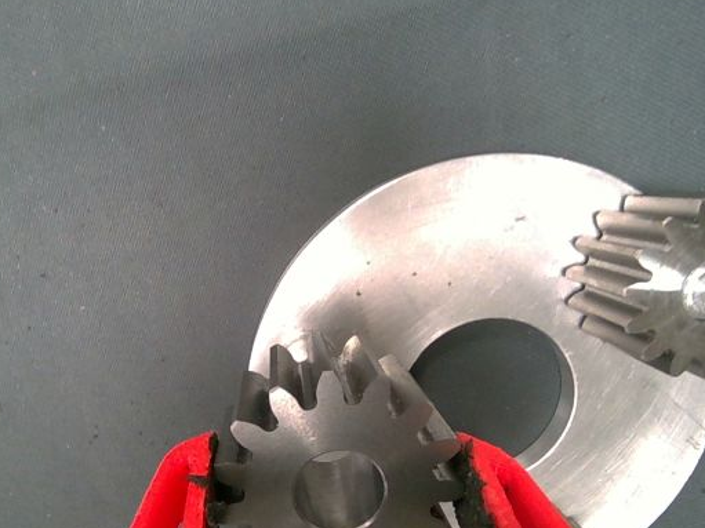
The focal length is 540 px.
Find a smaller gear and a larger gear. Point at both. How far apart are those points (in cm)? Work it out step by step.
Smaller gear: at (647, 275), depth ≈ 12.4 cm
Larger gear: at (344, 480), depth ≈ 9.8 cm
Gap in the image plane ≈ 8.4 cm
Depth gap = 12.4 - 9.8 = 2.6 cm
Distance = √(gap in the image plane² + depth gap²) = √(8.4² + 2.6²) = 8.8 cm
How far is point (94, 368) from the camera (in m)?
0.159
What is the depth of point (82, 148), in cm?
14.4
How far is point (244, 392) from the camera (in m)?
0.093
